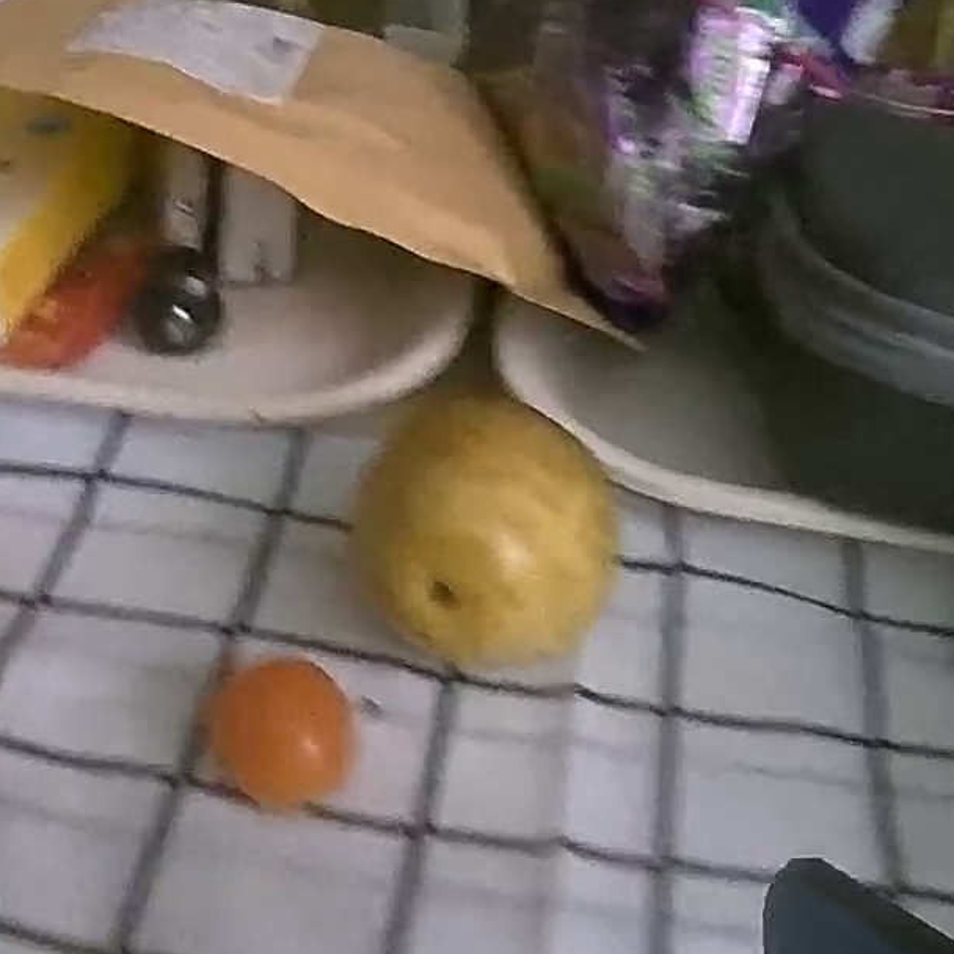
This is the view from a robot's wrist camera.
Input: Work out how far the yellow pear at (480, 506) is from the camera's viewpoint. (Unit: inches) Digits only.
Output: 8.5
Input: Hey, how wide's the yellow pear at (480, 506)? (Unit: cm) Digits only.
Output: 5.1
